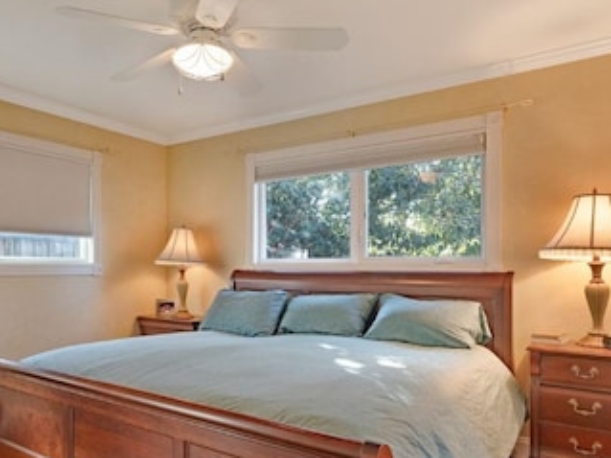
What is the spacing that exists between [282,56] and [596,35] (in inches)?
67.7

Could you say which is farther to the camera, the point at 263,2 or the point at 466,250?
the point at 466,250

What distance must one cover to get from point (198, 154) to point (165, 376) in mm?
3052

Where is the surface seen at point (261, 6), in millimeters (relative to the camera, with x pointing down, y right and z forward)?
(-1069, -236, 2623)

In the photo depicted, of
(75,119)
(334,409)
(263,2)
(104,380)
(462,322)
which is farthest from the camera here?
(75,119)

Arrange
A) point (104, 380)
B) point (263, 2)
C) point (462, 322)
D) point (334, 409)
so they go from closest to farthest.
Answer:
point (334, 409), point (104, 380), point (263, 2), point (462, 322)

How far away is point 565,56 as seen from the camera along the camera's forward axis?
3415mm

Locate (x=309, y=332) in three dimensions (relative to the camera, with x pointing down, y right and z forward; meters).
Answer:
(0.69, 0.00, 3.45)

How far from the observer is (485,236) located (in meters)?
3.59

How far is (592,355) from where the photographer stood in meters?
2.88

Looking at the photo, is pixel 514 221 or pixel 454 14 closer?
pixel 454 14

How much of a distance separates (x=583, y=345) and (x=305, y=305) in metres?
1.60

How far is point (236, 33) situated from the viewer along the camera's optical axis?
2.32 m

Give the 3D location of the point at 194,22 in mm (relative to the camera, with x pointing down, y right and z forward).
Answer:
(-931, -521, 2396)

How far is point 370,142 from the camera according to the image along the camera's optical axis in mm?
3998

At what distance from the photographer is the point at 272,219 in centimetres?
449

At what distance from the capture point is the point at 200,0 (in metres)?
2.17

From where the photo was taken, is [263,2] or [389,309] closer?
[263,2]

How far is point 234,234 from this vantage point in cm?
454

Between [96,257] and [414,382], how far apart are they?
300 cm

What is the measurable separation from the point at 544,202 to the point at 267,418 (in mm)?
2448

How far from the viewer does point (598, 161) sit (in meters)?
3.33

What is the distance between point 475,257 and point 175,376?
2285 mm
